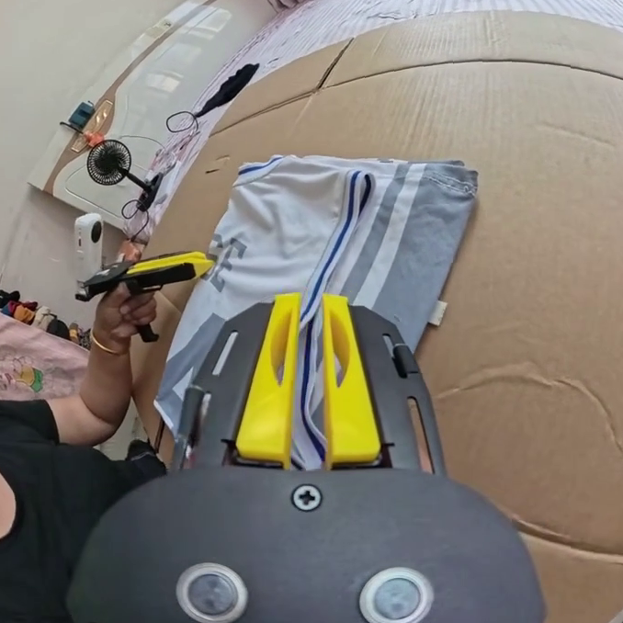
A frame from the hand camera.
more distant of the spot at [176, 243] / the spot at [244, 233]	The spot at [176, 243]
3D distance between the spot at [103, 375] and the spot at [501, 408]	0.748 meters
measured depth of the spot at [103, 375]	0.499 meters
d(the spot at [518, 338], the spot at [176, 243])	0.800 meters
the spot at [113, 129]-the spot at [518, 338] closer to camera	The spot at [518, 338]
